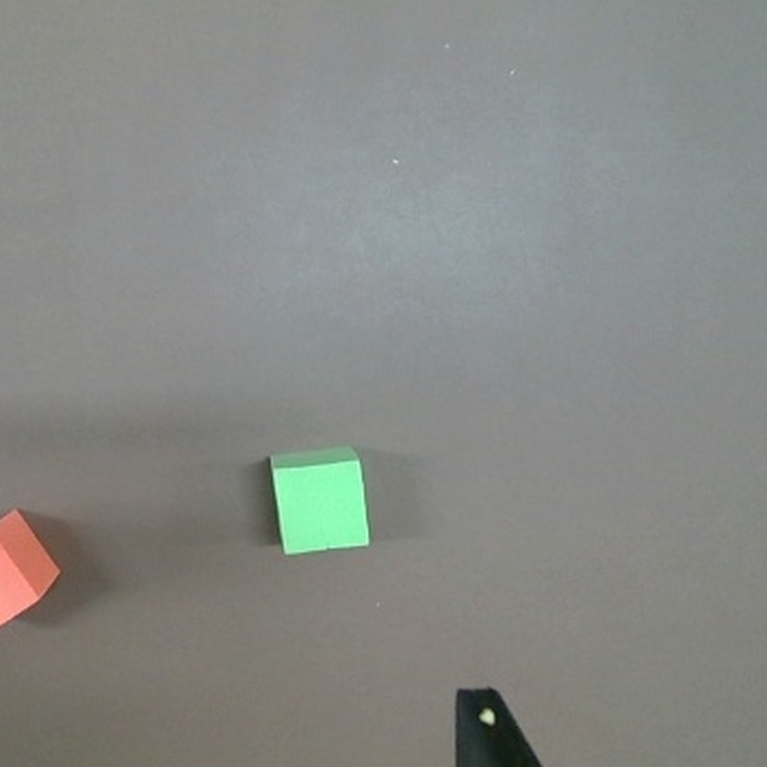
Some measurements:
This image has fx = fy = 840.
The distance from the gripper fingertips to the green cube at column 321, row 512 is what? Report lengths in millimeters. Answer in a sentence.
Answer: Measured at the fingertips, my distance to the green cube at column 321, row 512 is 403 mm.
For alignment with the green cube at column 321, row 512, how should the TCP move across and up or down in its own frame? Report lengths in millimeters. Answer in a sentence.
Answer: The alignment correction needed for the green cube at column 321, row 512 in the gripper frame is 51 mm right and 63 mm down.
